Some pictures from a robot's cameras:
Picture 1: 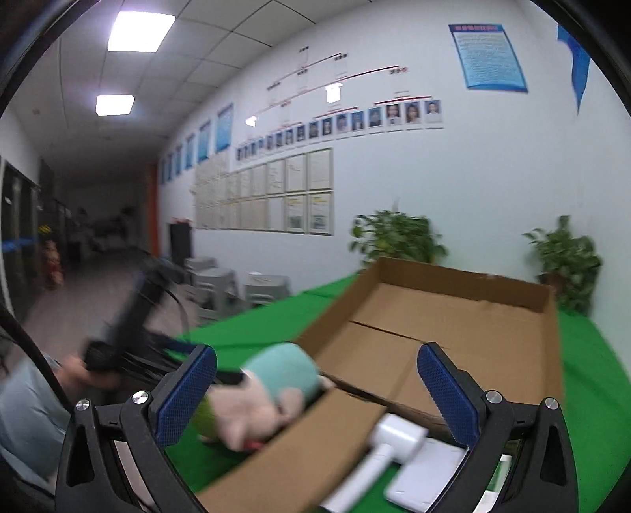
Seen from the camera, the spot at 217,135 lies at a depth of 2.8 metres.
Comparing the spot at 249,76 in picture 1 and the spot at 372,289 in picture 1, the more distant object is the spot at 249,76 in picture 1.
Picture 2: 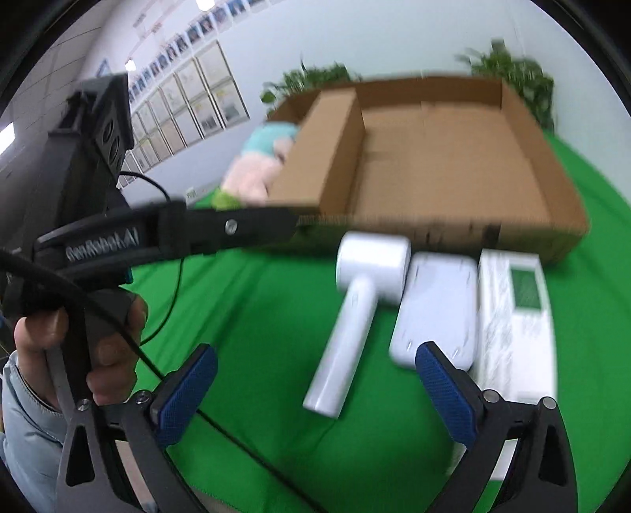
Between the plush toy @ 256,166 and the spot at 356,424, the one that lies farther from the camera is the plush toy @ 256,166.
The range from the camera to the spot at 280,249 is 0.3 metres.
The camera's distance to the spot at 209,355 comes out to 0.1 metres.
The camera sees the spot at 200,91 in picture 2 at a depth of 1.3 metres.
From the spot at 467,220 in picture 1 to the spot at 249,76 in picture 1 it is 3.0 metres.
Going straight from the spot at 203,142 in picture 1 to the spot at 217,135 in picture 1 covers 0.5 metres.
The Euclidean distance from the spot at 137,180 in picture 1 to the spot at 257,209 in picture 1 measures 5.3 metres.
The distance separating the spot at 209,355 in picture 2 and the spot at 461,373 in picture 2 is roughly 0.1 metres.
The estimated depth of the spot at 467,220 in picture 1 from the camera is 1.2 metres.
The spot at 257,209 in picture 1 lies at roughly 2.5 metres from the camera.
